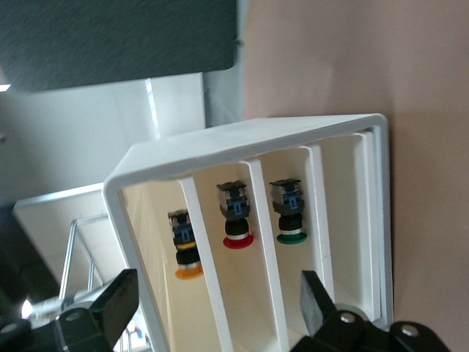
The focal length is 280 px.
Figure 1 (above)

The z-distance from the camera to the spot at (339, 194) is 37.1 centimetres.
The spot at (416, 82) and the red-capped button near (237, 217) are 23.0 centimetres apart.
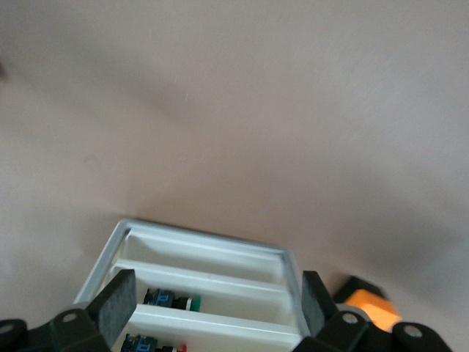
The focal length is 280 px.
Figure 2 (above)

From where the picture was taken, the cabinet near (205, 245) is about 45.6 centimetres away.
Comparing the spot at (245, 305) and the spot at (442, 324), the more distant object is the spot at (442, 324).
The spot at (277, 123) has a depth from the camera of 38.8 centimetres.
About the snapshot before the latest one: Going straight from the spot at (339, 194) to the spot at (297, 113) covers 18.7 centimetres.
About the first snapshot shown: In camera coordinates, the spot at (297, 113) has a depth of 49.6 centimetres.
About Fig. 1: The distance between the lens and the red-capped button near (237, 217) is 33.9 centimetres.
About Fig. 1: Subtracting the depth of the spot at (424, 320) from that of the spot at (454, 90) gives -8.2 centimetres.
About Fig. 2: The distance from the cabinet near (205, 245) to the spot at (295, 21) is 34.0 centimetres.
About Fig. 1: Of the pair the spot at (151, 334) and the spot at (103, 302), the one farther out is the spot at (151, 334).
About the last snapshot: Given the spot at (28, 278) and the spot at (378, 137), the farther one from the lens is the spot at (28, 278).
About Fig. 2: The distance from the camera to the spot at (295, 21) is 33.4 centimetres.
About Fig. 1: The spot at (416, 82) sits 26.9 centimetres from the camera.
